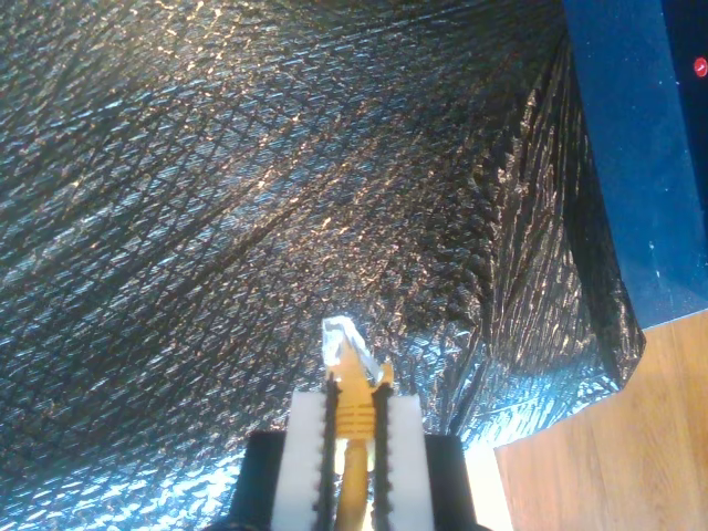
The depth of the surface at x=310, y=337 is 12.8 inches.
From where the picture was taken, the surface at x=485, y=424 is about 13.8 inches away.
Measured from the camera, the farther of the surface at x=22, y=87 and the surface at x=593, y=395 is the surface at x=593, y=395.
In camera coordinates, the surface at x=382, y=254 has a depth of 13.0 inches.
